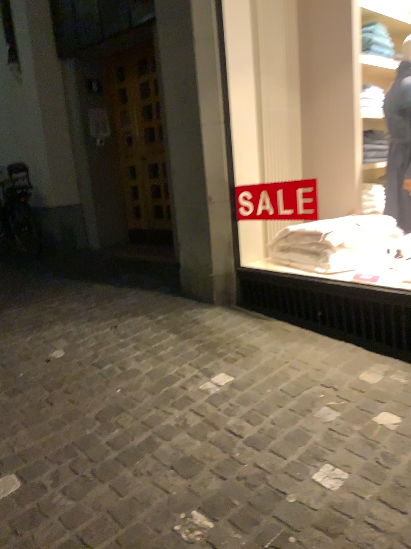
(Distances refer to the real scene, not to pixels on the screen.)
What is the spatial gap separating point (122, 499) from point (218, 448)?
43cm

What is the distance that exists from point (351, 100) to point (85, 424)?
3.04 m

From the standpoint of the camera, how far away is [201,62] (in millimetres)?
3086

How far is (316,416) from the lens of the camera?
2.03m

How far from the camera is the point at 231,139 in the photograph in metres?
3.25

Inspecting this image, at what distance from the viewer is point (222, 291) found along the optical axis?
340cm

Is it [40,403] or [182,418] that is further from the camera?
[40,403]

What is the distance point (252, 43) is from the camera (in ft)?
10.9

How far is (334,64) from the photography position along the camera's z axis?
3609mm

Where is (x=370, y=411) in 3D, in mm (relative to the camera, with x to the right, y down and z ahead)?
(740, 638, 2041)

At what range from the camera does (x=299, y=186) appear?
2.94 meters

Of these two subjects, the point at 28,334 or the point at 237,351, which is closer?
the point at 237,351

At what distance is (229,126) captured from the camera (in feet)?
10.5

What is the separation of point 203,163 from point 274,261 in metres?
0.86

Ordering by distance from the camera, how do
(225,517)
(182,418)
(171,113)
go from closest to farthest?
(225,517), (182,418), (171,113)

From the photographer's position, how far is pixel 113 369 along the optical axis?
2586 millimetres

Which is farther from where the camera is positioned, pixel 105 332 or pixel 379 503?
pixel 105 332

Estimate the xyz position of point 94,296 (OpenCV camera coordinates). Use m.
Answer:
(-0.93, 0.23, 3.87)

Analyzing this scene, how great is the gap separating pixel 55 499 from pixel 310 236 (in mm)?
2105

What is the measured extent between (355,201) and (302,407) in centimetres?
215

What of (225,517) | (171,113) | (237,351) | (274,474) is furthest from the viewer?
(171,113)

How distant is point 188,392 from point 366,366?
96 cm

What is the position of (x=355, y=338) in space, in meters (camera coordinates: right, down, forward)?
(0.98, 0.46, 2.98)
